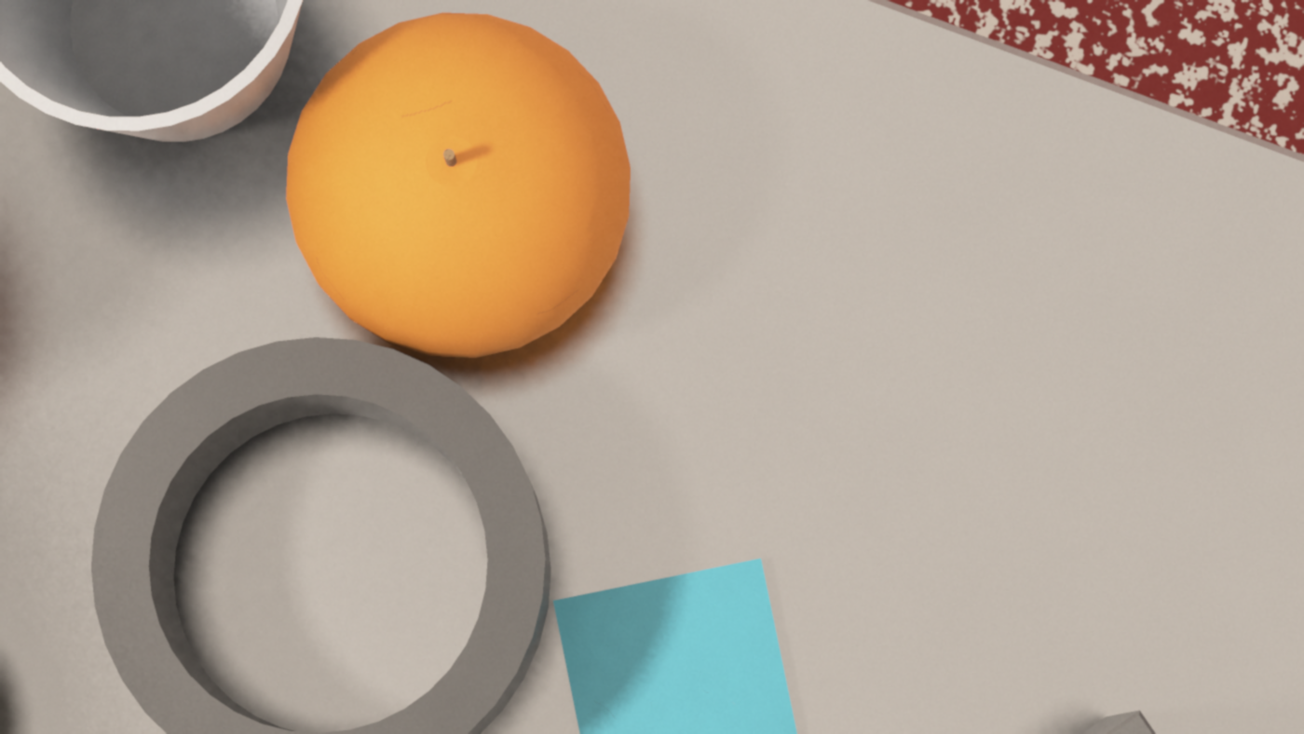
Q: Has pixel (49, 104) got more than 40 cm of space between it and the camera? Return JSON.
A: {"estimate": true}
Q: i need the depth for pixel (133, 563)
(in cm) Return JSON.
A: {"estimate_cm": 94.9}
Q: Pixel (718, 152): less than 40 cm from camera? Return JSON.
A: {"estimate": false}
